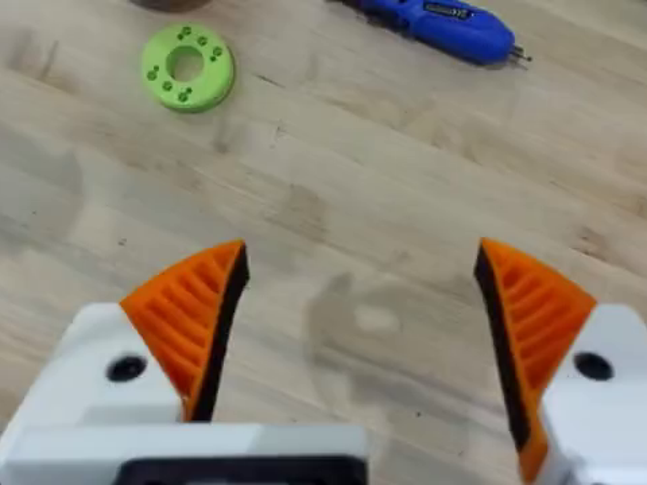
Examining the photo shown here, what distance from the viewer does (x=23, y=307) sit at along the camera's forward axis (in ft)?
1.67

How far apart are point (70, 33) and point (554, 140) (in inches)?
20.70

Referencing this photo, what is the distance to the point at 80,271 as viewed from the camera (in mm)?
512

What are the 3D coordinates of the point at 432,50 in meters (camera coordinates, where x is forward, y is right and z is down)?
(0.520, 0.116, -0.206)

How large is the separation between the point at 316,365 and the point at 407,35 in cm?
36.0

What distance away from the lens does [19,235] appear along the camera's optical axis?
51.7 centimetres

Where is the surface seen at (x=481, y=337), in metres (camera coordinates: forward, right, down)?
(0.493, 0.160, 0.096)

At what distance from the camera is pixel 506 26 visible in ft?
1.71

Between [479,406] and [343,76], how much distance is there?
1.208 feet

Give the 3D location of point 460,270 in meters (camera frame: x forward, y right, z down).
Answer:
(0.499, 0.140, 0.028)

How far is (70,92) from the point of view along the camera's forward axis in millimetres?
529

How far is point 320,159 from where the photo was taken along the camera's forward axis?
1.685 ft

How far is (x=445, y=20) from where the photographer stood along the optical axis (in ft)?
1.57

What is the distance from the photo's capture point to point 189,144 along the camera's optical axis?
519 mm

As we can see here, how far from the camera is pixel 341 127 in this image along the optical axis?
1.693 feet

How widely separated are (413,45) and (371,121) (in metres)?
0.10

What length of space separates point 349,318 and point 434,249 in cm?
11.2

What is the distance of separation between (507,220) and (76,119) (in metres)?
0.46
